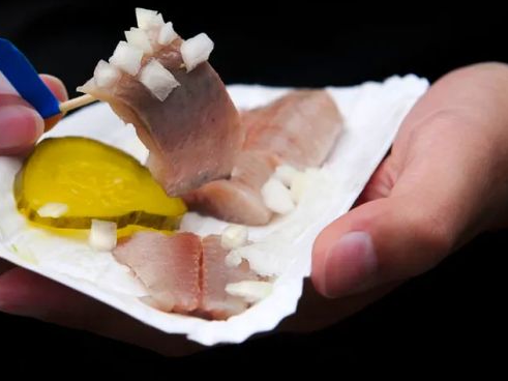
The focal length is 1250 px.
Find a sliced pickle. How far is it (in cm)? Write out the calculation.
Pixel: (91, 186)
Edges: (19, 172), (184, 207)
Apparent size = √((184 − 19)² + (207 − 172)²) = 169 px
Real size ≈ 5.9 cm
Depth = focal length × real size ÷ apparent size = 1250 × 5.9 ÷ 169 = 43.6 cm
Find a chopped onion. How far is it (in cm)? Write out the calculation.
Pixel: (249, 290)
Edges: (226, 290), (271, 290)
Apparent size = 271 − 226 = 45 px
Real size ≈ 1.4 cm
Depth = focal length × real size ÷ apparent size = 1250 × 1.4 ÷ 45 = 38.9 cm
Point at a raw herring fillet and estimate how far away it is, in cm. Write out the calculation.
Pixel: (178, 122)
Edges: (128, 75), (228, 174)
Apparent size = √((228 − 128)² + (174 − 75)²) = 141 px
Real size ≈ 4.9 cm
Depth = focal length × real size ÷ apparent size = 1250 × 4.9 ÷ 141 = 43.4 cm
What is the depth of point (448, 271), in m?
0.53
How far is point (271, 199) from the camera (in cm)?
46.0
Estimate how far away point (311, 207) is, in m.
0.46
